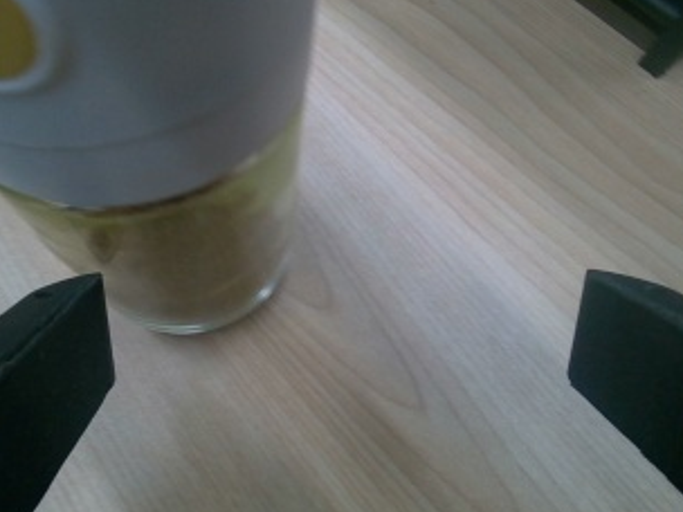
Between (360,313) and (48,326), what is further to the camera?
(360,313)

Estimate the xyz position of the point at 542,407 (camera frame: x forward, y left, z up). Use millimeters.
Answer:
(165, -65, -49)

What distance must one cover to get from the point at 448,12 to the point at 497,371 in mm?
165

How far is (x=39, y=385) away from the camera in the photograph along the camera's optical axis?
0.206 ft

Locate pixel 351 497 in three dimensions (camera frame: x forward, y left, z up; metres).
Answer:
(0.146, -0.003, -0.072)

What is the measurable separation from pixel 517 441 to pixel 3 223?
19.0 cm

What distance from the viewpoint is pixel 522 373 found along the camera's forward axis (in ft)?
0.55

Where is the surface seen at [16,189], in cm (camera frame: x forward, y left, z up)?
(8.1, 5.8, 1.2)

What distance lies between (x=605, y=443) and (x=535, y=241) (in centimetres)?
7.1

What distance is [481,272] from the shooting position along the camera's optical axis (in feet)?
0.59

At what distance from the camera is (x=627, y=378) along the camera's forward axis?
0.08 metres

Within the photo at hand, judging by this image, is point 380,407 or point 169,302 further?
point 380,407

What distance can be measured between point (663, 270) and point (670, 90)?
0.296ft

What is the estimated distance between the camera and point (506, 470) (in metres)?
0.16

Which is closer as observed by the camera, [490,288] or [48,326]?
[48,326]

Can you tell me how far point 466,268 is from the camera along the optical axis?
18.1cm

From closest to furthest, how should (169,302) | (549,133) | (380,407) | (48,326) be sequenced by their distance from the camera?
(48,326)
(169,302)
(380,407)
(549,133)

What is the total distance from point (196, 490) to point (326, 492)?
3.9 centimetres

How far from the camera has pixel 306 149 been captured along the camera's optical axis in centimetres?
19.2

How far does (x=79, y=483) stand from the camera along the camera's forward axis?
5.39 inches

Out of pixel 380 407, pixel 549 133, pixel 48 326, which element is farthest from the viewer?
pixel 549 133

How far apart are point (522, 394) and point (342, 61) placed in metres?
0.15

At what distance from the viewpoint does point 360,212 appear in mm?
184
